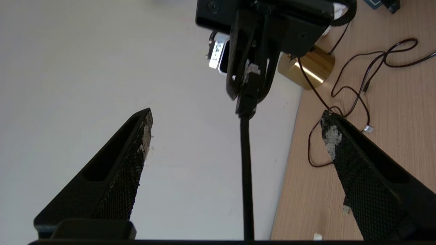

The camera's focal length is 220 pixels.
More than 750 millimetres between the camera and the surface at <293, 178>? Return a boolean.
false
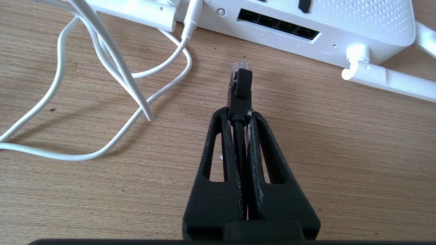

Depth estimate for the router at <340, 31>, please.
About 133 millimetres.
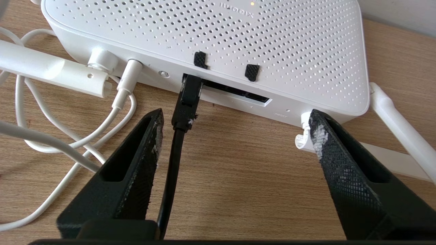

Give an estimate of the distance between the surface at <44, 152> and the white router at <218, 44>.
That's roughly 109 millimetres.
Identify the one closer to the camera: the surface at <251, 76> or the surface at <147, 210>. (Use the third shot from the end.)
That's the surface at <251, 76>.
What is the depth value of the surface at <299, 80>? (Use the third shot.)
About 123 millimetres from the camera.
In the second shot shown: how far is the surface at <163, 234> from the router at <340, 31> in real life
Approximately 155 millimetres.
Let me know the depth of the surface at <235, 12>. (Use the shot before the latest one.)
Estimated at 134 millimetres.
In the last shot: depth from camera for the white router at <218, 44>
About 115 millimetres.
